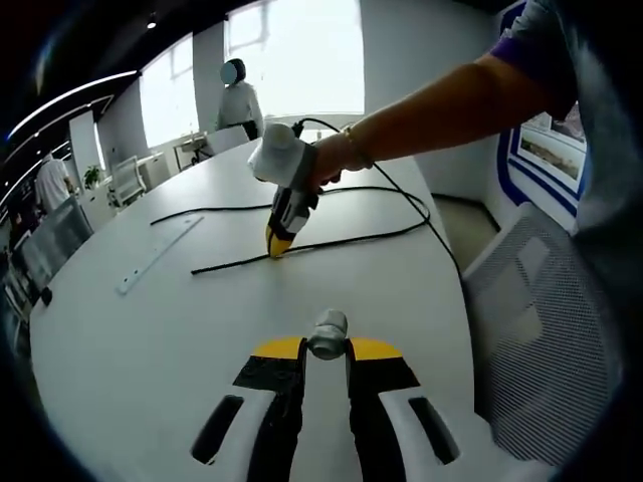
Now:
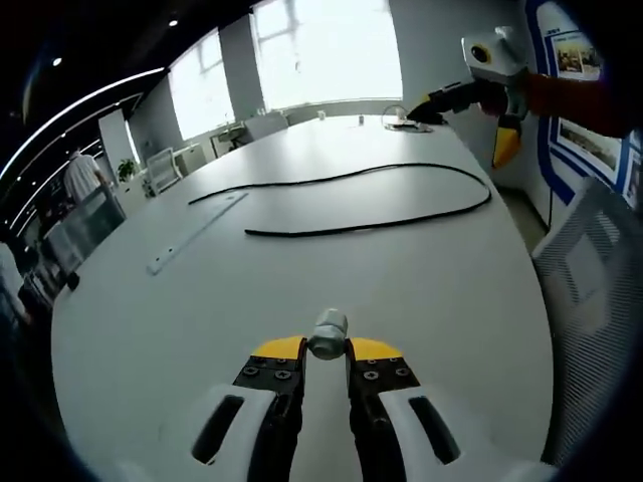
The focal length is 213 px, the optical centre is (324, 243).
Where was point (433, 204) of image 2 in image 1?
[371, 228]
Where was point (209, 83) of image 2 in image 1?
[177, 90]
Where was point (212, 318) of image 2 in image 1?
[178, 334]
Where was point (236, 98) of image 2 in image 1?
[202, 107]
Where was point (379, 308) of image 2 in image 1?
[310, 326]
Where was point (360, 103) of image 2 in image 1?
[322, 117]
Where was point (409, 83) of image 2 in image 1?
[371, 98]
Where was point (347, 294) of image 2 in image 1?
[285, 314]
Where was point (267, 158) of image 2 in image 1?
[225, 177]
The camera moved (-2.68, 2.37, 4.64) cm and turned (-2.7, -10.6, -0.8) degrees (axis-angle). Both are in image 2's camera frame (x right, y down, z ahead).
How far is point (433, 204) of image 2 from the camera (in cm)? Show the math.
In image 1: (371, 228)
Lens distortion: too large to triangulate
Depth by eye ≈ 33.7 cm
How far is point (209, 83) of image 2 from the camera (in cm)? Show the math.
In image 1: (177, 90)
Lens distortion: too large to triangulate
Depth by eye ≈ 259.9 cm
